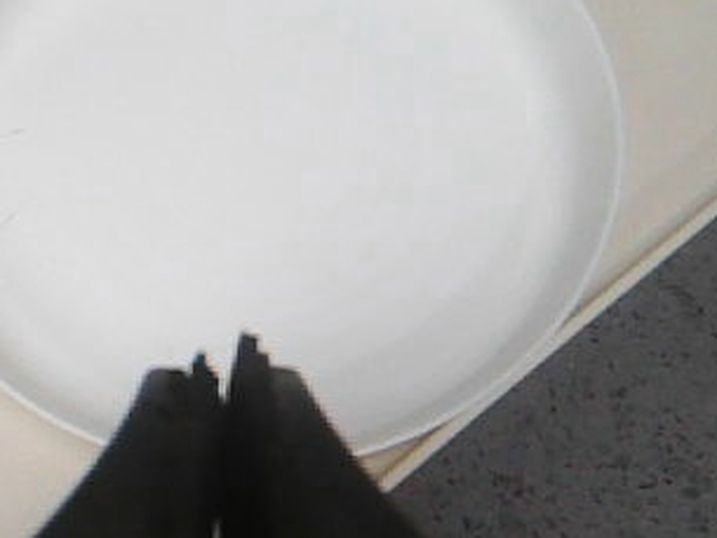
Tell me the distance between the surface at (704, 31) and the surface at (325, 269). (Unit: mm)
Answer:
around 125 mm
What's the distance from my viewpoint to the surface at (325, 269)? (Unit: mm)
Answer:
around 292 mm
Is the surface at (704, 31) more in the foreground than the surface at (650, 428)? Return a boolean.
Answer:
false
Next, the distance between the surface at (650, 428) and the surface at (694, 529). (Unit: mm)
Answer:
around 23 mm
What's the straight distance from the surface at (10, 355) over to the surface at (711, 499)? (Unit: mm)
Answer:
around 164 mm
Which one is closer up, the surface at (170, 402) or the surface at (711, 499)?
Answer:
the surface at (170, 402)
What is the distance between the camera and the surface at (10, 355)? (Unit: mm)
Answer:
around 274 mm
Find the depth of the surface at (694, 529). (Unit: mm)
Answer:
around 270 mm
